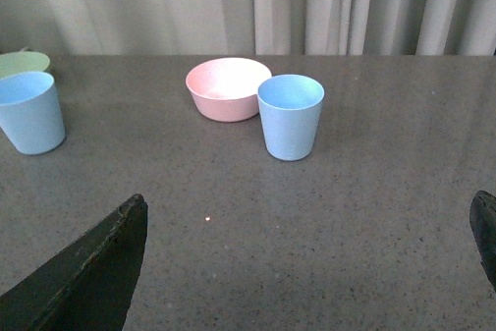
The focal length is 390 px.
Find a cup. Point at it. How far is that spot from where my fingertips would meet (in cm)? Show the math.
Where the fingertips would meet: pixel (306, 203), depth ~ 10.0 cm
Cup: pixel (289, 98), depth ~ 48.4 cm
Forward = object depth - fingertip depth = 48.4 - 10.0 = 38.4 cm
Right of the fingertips ~ 0.9 cm
Down from the fingertips ~ -4.3 cm
Distance = sqrt(forward**2 + right**2 + down**2) = sqrt(38.4**2 + 0.9**2 + (-4.3)**2) = 38.7 cm
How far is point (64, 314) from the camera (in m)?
0.066
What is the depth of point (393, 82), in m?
0.634
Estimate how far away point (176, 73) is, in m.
0.660
